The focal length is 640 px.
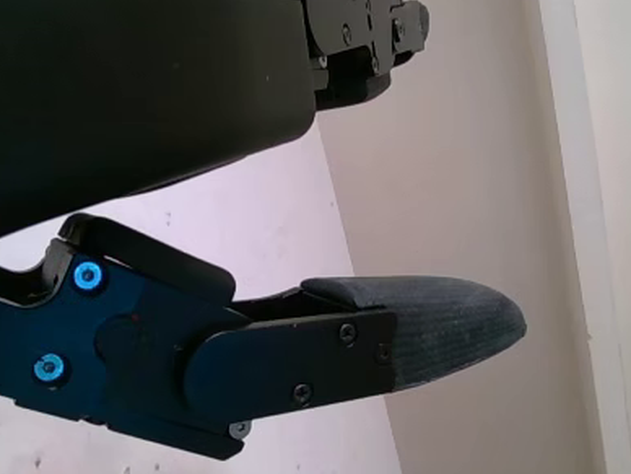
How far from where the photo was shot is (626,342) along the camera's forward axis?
56.9cm

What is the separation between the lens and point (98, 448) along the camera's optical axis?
226 millimetres

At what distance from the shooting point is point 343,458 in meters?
0.477

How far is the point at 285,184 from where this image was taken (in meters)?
0.471

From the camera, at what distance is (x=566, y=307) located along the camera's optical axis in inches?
22.51

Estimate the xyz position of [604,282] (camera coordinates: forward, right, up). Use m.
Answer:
(0.551, 0.239, -0.039)

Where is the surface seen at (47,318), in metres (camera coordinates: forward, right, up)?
(0.078, -0.034, -0.010)

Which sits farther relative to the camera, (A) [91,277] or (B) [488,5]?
(B) [488,5]

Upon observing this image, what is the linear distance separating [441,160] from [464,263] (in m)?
0.094

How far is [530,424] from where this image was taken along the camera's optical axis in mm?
610

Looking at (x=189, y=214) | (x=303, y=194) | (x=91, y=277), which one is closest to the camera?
(x=91, y=277)

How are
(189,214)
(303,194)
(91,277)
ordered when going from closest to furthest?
(91,277), (189,214), (303,194)

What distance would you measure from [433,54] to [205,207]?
0.277 m

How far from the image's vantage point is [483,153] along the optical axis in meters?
0.549

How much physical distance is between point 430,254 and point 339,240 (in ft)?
0.275

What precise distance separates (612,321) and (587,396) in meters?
0.078

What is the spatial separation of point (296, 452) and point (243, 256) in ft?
0.421

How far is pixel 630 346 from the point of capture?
0.569 m

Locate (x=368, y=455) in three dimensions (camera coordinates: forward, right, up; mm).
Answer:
(536, 44, -185)

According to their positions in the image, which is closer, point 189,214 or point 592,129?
point 189,214

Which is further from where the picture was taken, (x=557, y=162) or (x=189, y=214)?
(x=557, y=162)

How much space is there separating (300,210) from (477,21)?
206 mm

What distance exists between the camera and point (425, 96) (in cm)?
54.6
